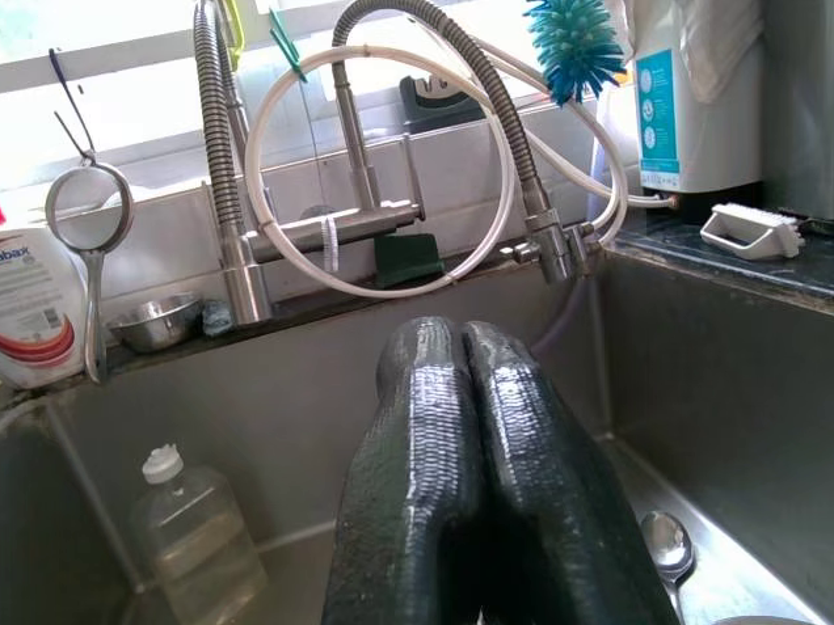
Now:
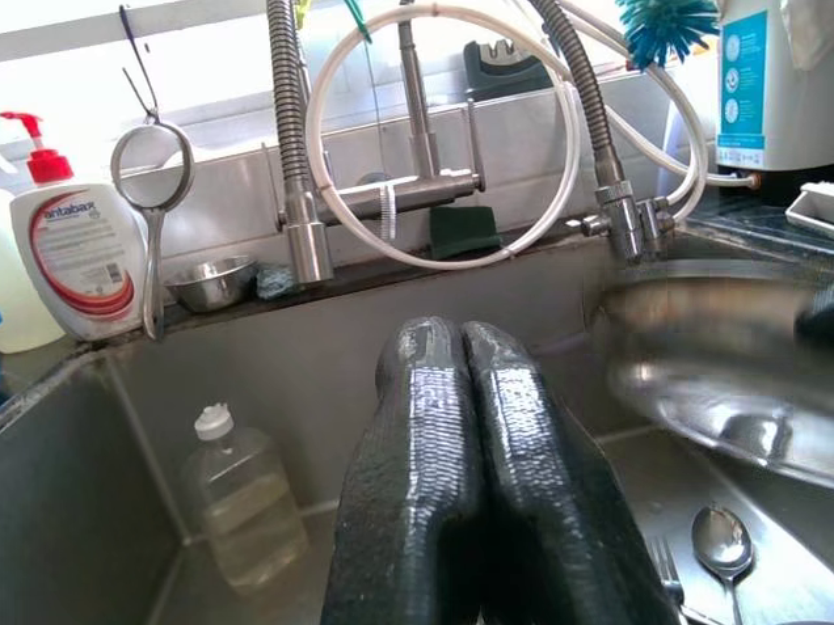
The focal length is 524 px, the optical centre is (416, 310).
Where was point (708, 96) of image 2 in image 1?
[629, 123]
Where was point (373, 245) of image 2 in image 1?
[317, 278]
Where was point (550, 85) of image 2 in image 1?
[483, 117]
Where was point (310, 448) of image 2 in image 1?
[264, 483]
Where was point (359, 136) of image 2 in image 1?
[300, 171]
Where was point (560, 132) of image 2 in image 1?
[495, 161]
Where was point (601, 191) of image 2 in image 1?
[530, 220]
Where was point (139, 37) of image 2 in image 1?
[72, 80]
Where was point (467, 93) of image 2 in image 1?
[405, 125]
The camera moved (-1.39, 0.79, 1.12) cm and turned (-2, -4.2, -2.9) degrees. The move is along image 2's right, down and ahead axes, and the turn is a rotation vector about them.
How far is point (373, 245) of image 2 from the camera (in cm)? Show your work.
Same point in image 1: (317, 278)
Lens distortion: small
Corrected for the turn = (317, 278) rotated by (2, 4.2, 2.9) degrees = (358, 256)
Shift in x = 358 - 373 = -15 px
Pixels from centre = 358 - 416 = -58 px
Depth = (focal length * move right - pixels from centre * move ahead) / shift = (524 * (-1.39) - (-58) * 1.12) / (-15) = (-728.36 - (-64.96)) / (-15) = -663.4 / (-15) = 44.2 cm
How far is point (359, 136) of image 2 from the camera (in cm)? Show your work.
Same point in image 1: (300, 171)
Lens distortion: small
Corrected for the turn = (300, 171) rotated by (2, 4.2, 2.9) degrees = (346, 148)
Shift in x = 346 - 359 = -13 px
Pixels from centre = 346 - 416 = -70 px
Depth = (focal length * move right - pixels from centre * move ahead) / shift = (524 * (-1.39) - (-70) * 1.12) / (-13) = (-728.36 - (-78.4)) / (-13) = -649.96 / (-13) = 50.0 cm
